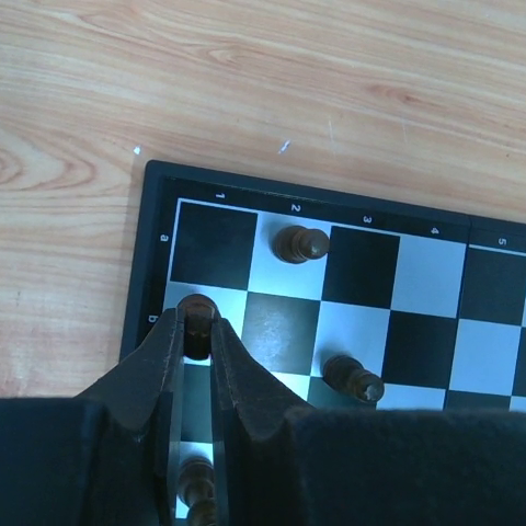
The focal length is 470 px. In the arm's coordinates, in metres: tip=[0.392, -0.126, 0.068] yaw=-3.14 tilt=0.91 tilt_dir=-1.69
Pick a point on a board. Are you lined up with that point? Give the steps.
Board: at (457, 298)
Spot straight below the gripper: (180, 313)
Gap right in the picture ~ 0.120 m
Gap up in the picture ~ 0.008 m
Picture right, in the arm's axes = (cos(yaw), sin(yaw)) = (cos(-3.14), sin(-3.14)) = (-1.000, -0.002)
Picture up, in the arm's axes = (-sin(yaw), cos(yaw)) = (0.002, -1.000)
Move = gap right * picture right + gap up * picture up = 0.120 * (-1.000, -0.002) + 0.008 * (0.002, -1.000) = (-0.120, -0.008) m
Target = tip + move = (0.392, -0.126) + (-0.120, -0.008) = (0.272, -0.134) m
Length of the move = sqrt((-0.120)**2 + (-0.008)**2) = 0.120 m
Lined up (within 0.02 m)? 0.120 >= 0.02, so no
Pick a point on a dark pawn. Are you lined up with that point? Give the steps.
Dark pawn: at (299, 243)
Spot straight below the gripper: (180, 313)
Gap right in the picture ~ 0.039 m
Gap up in the picture ~ 0.028 m
Picture right, in the arm's axes = (cos(yaw), sin(yaw)) = (cos(-3.14), sin(-3.14)) = (-1.000, -0.002)
Picture up, in the arm's axes = (-sin(yaw), cos(yaw)) = (0.002, -1.000)
Move = gap right * picture right + gap up * picture up = 0.039 * (-1.000, -0.002) + 0.028 * (0.002, -1.000) = (-0.039, -0.028) m
Target = tip + move = (0.392, -0.126) + (-0.039, -0.028) = (0.353, -0.154) m
Length of the move = sqrt((-0.039)**2 + (-0.028)**2) = 0.048 m
Lined up (within 0.02 m)? 0.048 >= 0.02, so no
